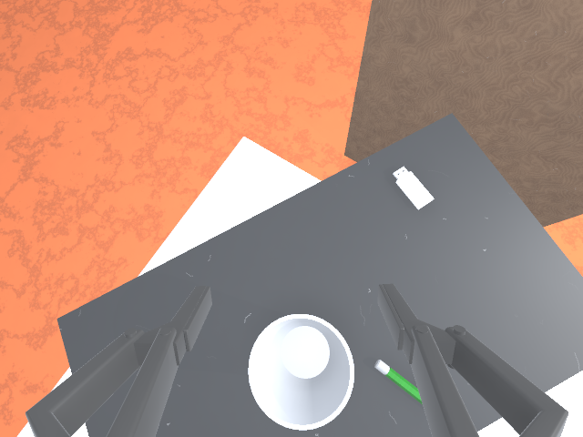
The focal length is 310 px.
farther one between the plug at (413,188) and the pencil at (398,380) - the plug
real distance the spot at (178,288) to the cup at (301,371) - 0.15m
lens-to-spot at (178,288) distance - 0.32m
point-to-point distance the pencil at (398,380)–the spot at (193,191) - 0.94m
the cup at (301,371) z distance from camera - 0.29m
the spot at (136,45) depth value - 1.27m
